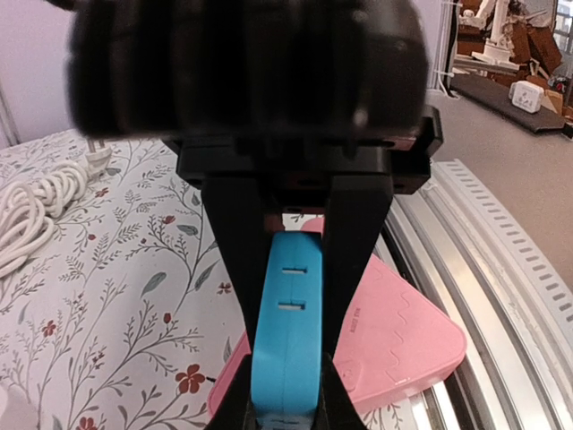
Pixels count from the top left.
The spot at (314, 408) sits 6 centimetres from the camera.
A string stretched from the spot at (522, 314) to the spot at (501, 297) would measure 2 centimetres.
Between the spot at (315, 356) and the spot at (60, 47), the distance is 72 centimetres.
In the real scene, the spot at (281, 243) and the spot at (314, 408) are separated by 5 centimetres, point to point.
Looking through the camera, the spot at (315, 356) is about 7 centimetres away.
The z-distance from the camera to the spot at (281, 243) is 10 centimetres.
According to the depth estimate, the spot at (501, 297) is 18 centimetres from the camera.
